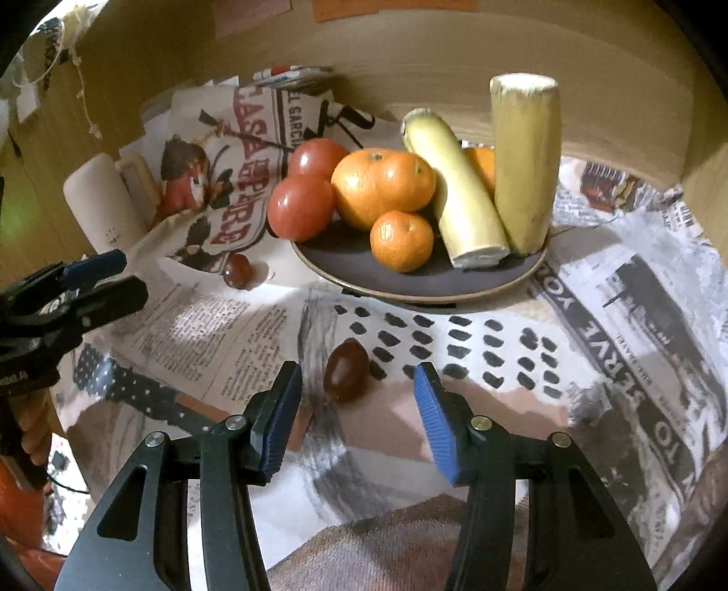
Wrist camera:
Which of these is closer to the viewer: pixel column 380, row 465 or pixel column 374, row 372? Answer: pixel column 380, row 465
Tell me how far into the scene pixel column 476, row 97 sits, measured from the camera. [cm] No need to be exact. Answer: roughly 25 cm
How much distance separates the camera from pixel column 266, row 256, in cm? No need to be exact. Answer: roughly 21 cm
